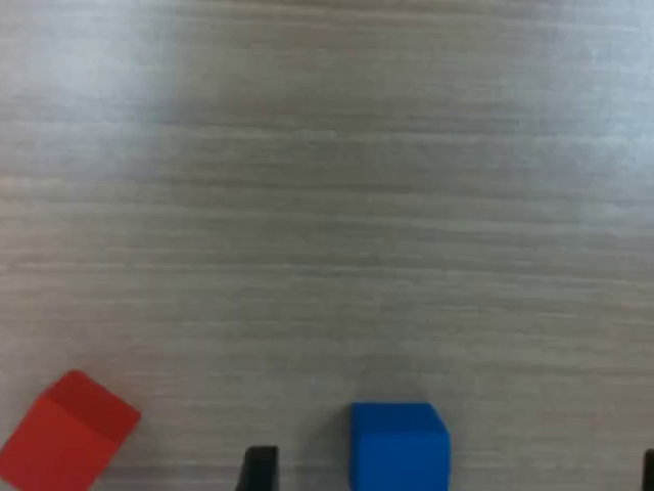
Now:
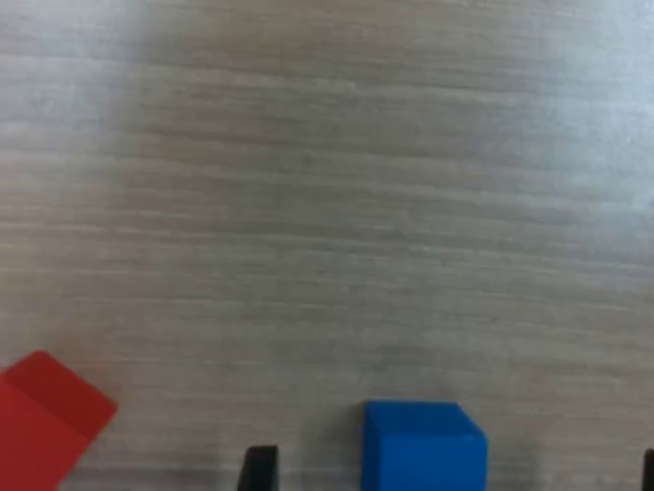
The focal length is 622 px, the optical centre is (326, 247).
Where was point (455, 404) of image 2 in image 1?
[427, 404]
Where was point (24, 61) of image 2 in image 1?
[52, 126]
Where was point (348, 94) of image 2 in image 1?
[328, 141]
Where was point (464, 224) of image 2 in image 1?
[432, 248]
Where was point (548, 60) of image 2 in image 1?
[500, 105]
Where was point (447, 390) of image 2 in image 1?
[422, 391]
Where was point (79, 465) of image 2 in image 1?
[108, 467]
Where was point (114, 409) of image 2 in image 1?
[138, 417]
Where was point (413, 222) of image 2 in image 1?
[388, 248]
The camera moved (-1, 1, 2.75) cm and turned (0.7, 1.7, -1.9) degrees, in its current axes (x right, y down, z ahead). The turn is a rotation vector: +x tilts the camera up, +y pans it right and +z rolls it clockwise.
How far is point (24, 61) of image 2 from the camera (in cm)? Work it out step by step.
Match in image 1: (52, 126)
Lens distortion: small
With the camera's turn undone = (52, 126) rotated by (-0.7, -1.7, 1.9) degrees = (34, 123)
Disparity in y = 123 − 61 = 62 px
Pixels from centre = 123 − 247 = -124 px
Depth = (focal length × move down − pixels from centre × move ahead) ÷ disparity = (622 × 1 − (-124) × 2.75) ÷ 62 = (622 − (-341)) ÷ 62 = 963 ÷ 62 = 15.5 cm
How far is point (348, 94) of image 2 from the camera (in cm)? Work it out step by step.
Match in image 1: (328, 141)
Lens distortion: small
With the camera's turn undone = (328, 141) rotated by (-0.7, -1.7, 1.9) degrees = (313, 149)
Disparity in y = 149 − 94 = 55 px
Pixels from centre = 149 − 247 = -98 px
Depth = (focal length × move down − pixels from centre × move ahead) ÷ disparity = (622 × 1 − (-98) × 2.75) ÷ 55 = (622 − (-269.5)) ÷ 55 = 891.5 ÷ 55 = 16.2 cm
